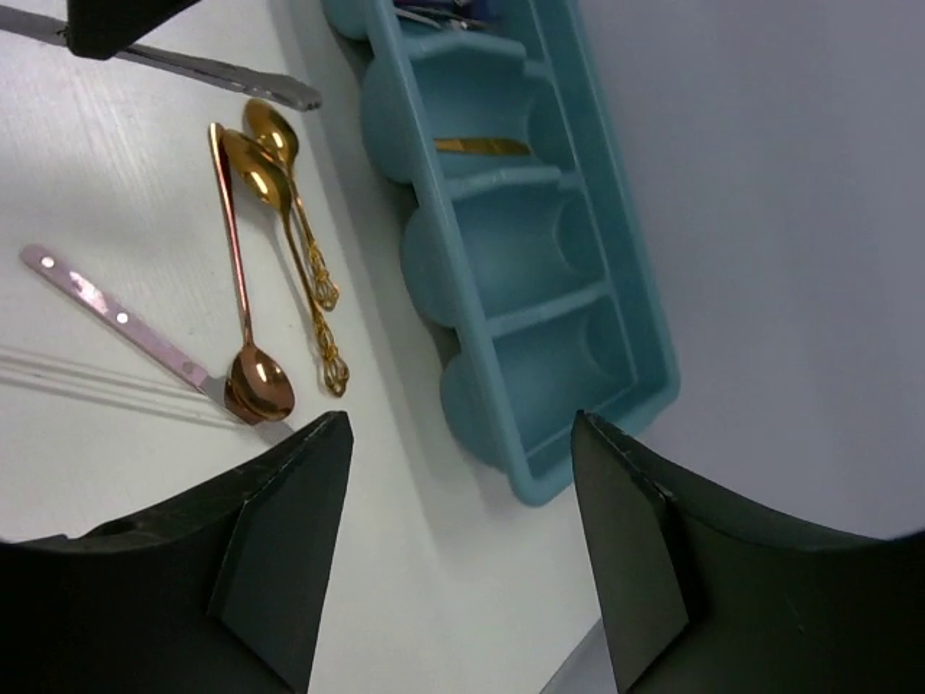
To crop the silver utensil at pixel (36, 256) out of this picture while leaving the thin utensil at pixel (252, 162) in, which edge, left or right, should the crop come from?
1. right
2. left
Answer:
2
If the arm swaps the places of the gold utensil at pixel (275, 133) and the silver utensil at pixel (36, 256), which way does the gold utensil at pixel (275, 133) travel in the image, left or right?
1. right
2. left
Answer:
2
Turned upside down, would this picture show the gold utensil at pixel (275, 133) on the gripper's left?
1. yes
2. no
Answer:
2
